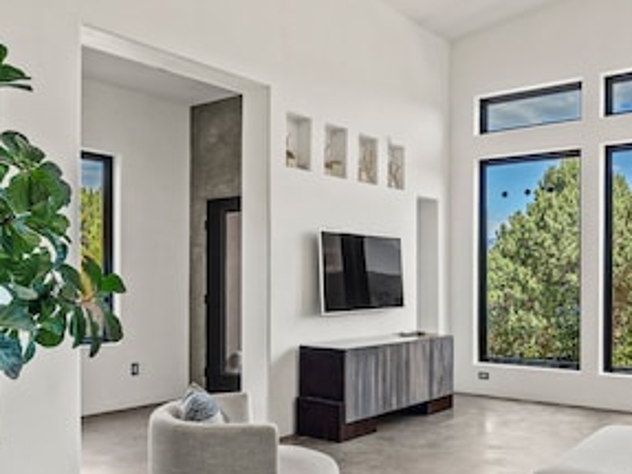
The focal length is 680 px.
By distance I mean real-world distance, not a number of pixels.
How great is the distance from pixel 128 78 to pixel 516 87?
3809 mm

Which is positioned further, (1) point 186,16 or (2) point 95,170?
(2) point 95,170

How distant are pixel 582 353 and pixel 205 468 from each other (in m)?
4.72

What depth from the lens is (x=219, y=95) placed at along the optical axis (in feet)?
23.4

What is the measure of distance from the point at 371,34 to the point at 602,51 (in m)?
2.21

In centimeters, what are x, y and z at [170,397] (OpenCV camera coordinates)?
(-150, 170, 723)

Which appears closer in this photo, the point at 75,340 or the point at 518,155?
the point at 75,340

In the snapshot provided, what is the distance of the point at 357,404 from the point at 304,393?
461 mm

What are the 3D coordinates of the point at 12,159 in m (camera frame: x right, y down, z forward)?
(-1.30, -0.32, 3.13)

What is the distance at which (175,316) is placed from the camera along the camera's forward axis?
723 cm

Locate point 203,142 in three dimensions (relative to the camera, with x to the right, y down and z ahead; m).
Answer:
(-1.15, -0.98, 7.41)

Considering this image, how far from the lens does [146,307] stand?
6.98 meters

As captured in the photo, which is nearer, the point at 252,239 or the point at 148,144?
the point at 252,239

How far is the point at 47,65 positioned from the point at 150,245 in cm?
323

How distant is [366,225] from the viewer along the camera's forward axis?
20.6 ft

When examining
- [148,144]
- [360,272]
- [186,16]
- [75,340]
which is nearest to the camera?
[75,340]

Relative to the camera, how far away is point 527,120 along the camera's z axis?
6984mm

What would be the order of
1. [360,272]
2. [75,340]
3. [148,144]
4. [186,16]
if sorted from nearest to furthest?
[75,340] → [186,16] → [360,272] → [148,144]

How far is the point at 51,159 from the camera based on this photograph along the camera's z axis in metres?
4.03

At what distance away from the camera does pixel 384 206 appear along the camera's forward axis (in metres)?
6.49

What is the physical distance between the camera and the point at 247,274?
5420mm

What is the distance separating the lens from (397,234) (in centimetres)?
661

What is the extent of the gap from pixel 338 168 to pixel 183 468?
3.69 m
